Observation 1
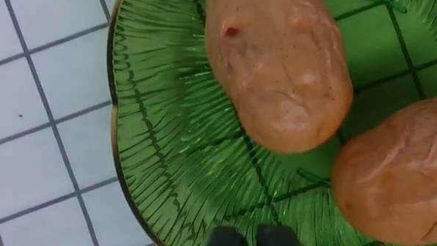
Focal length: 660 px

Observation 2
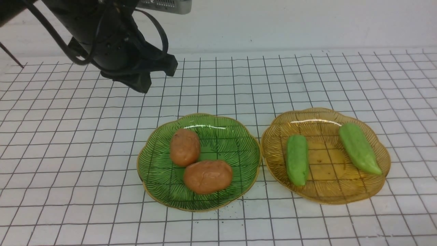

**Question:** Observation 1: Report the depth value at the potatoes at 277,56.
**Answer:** Estimated at 29.7cm.

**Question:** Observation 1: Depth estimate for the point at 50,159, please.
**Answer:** It's 36.3cm away.

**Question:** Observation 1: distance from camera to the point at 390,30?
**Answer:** About 35.0cm from the camera.

